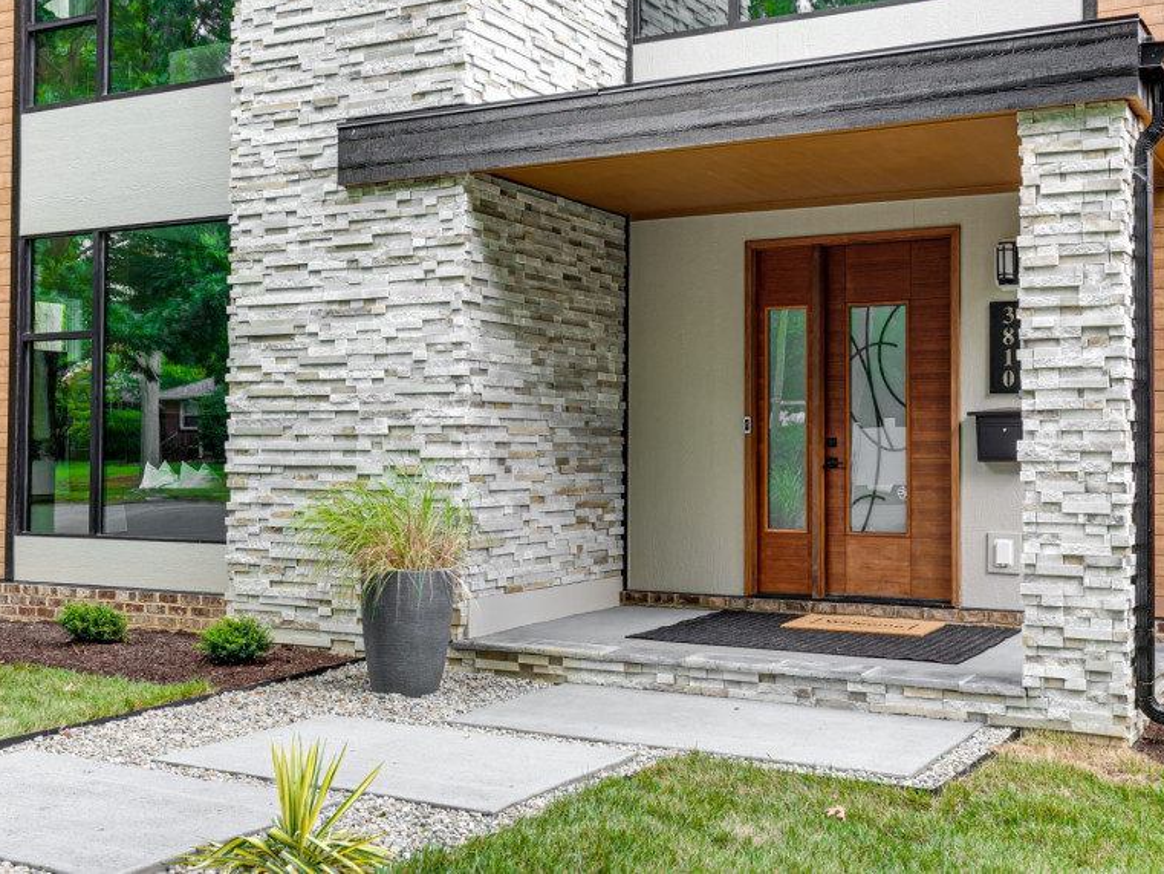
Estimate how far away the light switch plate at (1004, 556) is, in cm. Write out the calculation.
Endpoints: (1004, 532), (1004, 574)
True span ≈ 22.8 cm
Span in the image = 574 - 532 = 42 px
Focal length ≈ 1320 px
Distance = focal length · true span / span in the image = 1320 · 22.8 / 42 = 716.6 cm
